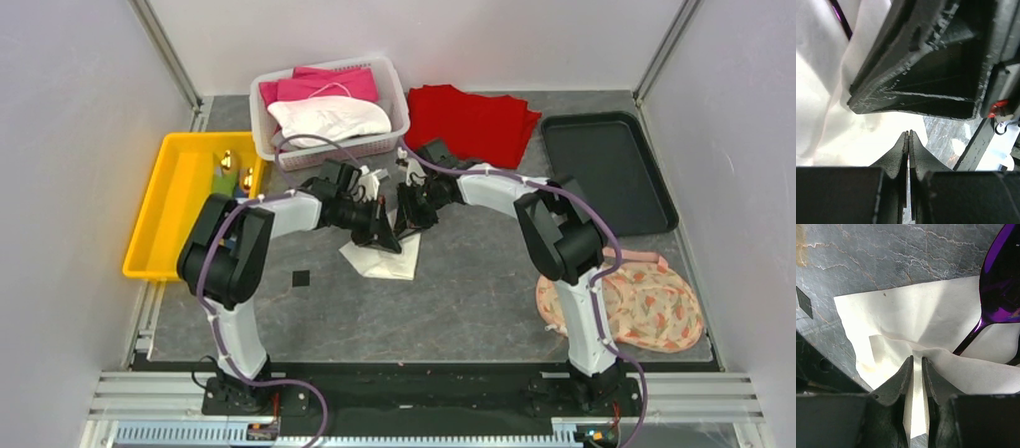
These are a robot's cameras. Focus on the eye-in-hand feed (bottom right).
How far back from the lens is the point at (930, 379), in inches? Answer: 4.0in
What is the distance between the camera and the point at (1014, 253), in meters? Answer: 0.077m
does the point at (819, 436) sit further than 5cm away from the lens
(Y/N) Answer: N
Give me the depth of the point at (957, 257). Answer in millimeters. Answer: 99mm
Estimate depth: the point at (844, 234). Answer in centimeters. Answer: 15.5cm
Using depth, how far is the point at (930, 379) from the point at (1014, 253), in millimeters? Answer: 74mm
